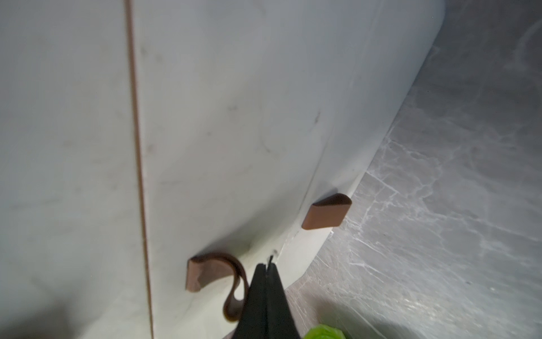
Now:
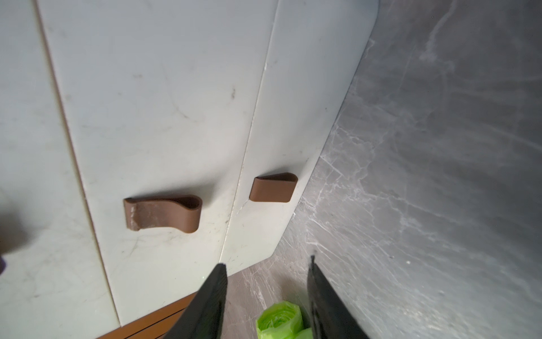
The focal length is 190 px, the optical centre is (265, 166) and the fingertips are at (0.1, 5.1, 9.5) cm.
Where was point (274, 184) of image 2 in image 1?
[329, 210]
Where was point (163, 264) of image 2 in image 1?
[210, 315]
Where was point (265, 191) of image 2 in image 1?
[319, 217]
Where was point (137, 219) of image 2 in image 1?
[201, 279]
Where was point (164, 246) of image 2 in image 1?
[216, 297]
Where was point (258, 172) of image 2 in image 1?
[315, 198]
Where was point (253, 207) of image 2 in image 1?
[302, 235]
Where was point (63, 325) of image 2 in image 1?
out of view
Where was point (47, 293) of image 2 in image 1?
out of view
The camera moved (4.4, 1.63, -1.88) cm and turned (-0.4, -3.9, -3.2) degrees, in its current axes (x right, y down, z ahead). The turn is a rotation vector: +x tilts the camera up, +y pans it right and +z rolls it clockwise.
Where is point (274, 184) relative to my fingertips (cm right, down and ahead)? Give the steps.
Match in image 1: (329, 210)
Lens distortion: small
Without the rotation = (329, 210) rotated by (0.4, 3.9, 3.2) degrees = (341, 214)
Disparity in x = 341 - 274 = 67 px
Pixels from centre = 341 - 265 = 76 px
Depth = (focal length * move right - pixels from centre * move ahead) / disparity = (190 * 4.4 - 76 * (-1.88)) / 67 = (836 - (-142.88)) / 67 = 978.88 / 67 = 14.6 cm
Right of the camera = (x - centre x) * depth / focal length = (274 - 265) * 14.6 / 190 = 0.7 cm
Down from the camera = (y - centre y) * depth / focal length = (184 - 166) * 14.6 / 190 = 1.4 cm
Offset = (right, down, depth) - fingertips = (0.7, 1.4, 14.6) - (0.1, 5.1, 9.5) = (0.6, -3.7, 5.1) cm
Would closing now pinch that exact spot? no
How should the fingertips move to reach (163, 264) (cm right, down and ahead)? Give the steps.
Match in image 1: (210, 315)
Lens distortion: small
Without the rotation = (210, 315) rotated by (0.4, 3.9, 3.2) degrees = (216, 307)
Disparity in x = 216 - 163 = 53 px
Pixels from centre = 216 - 265 = -49 px
Depth = (focal length * move right - pixels from centre * move ahead) / disparity = (190 * 4.4 - (-49) * (-1.88)) / 53 = (836 - 92.12) / 53 = 743.88 / 53 = 14.0 cm
Right of the camera ≈ -7.5 cm
Down from the camera ≈ 6.8 cm
Offset = (right, down, depth) - fingertips = (-7.5, 6.8, 14.0) - (0.1, 5.1, 9.5) = (-7.6, 1.7, 4.5) cm
Would closing now pinch that exact spot? no
